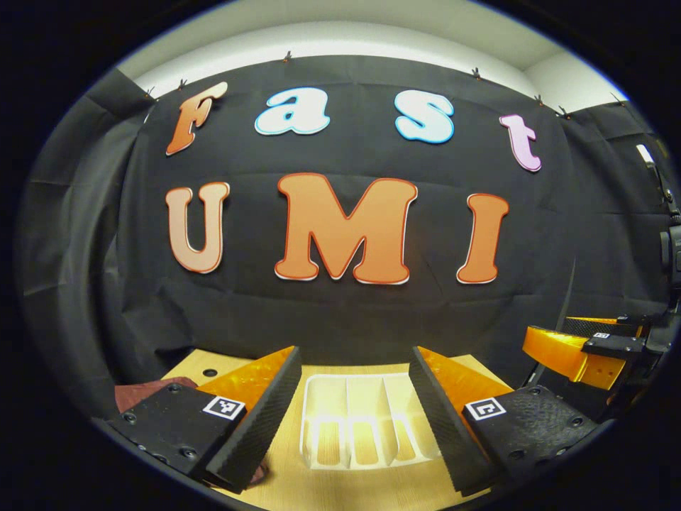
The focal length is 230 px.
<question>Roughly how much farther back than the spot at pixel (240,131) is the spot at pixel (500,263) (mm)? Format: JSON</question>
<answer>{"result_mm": 76}</answer>
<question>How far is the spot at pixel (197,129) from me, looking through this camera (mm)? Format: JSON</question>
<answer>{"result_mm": 435}</answer>
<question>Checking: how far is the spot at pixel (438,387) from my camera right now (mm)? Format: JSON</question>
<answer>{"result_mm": 82}</answer>
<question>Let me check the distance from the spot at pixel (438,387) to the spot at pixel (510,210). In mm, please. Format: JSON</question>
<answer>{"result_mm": 615}</answer>
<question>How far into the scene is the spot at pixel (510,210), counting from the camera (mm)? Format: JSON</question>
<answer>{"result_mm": 482}</answer>
